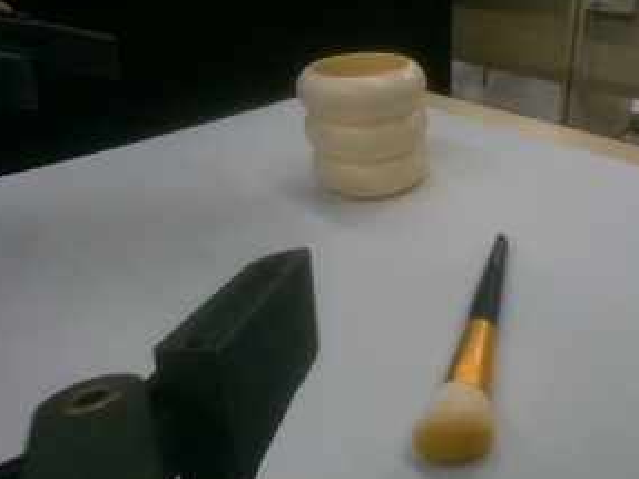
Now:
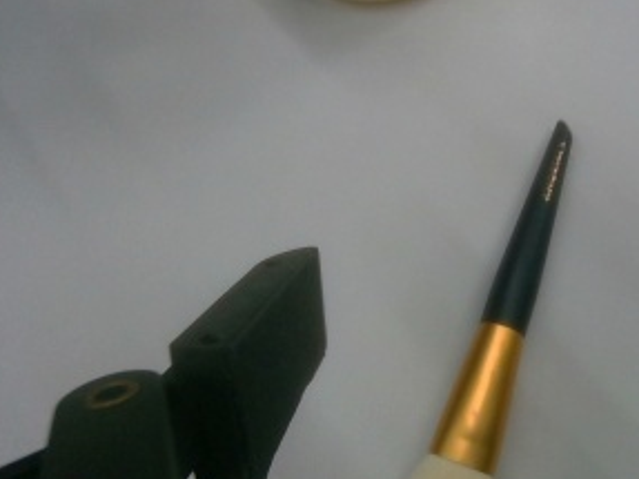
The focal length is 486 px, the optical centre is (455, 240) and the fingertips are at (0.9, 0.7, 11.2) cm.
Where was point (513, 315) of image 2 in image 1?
[490, 315]
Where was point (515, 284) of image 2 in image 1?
[488, 300]
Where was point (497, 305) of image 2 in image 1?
[478, 309]
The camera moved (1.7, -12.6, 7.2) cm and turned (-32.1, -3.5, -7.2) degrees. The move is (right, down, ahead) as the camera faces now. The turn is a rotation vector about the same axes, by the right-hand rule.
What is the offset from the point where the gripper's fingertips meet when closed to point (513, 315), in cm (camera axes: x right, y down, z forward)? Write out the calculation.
In image 1: (490, 315)
Lens distortion: small
Corrected for the turn = (490, 315) rotated by (32.1, 3.5, 7.2) degrees = (532, 37)
Disparity in y = 37 - 315 = -278 px
Pixels from centre = 37 - 240 = -203 px
Depth = (focal length * move down - pixels from centre * move ahead) / disparity = (486 * (-12.6) - (-203) * 7.2) / (-278) = (-6123.6 - (-1461.6)) / (-278) = -4662 / (-278) = 16.8 cm
Right of the camera = (x - centre x) * depth / focal length = (513 - 455) * 16.8 / 486 = 2.0 cm
Down from the camera = (y - centre y) * depth / focal length = (315 - 240) * 16.8 / 486 = 2.6 cm
From the fingertips = (right, down, depth) - fingertips = (2.0, 2.6, 16.8) - (0.9, 0.7, 11.2) = (1.1, 1.9, 5.6) cm
Between the fingers? no
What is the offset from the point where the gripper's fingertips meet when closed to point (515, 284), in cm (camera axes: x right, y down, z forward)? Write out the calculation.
In image 1: (488, 300)
Lens distortion: small
Corrected for the turn = (488, 300) rotated by (32.1, 3.5, 7.2) degrees = (533, 19)
Disparity in y = 19 - 284 = -265 px
Pixels from centre = 19 - 240 = -221 px
Depth = (focal length * move down - pixels from centre * move ahead) / disparity = (486 * (-12.6) - (-221) * 7.2) / (-265) = (-6123.6 - (-1591.2)) / (-265) = -4532.4 / (-265) = 17.1 cm
Right of the camera = (x - centre x) * depth / focal length = (515 - 455) * 17.1 / 486 = 2.1 cm
Down from the camera = (y - centre y) * depth / focal length = (284 - 240) * 17.1 / 486 = 1.5 cm
From the fingertips = (right, down, depth) - fingertips = (2.1, 1.5, 17.1) - (0.9, 0.7, 11.2) = (1.2, 0.8, 5.9) cm
Between the fingers? no
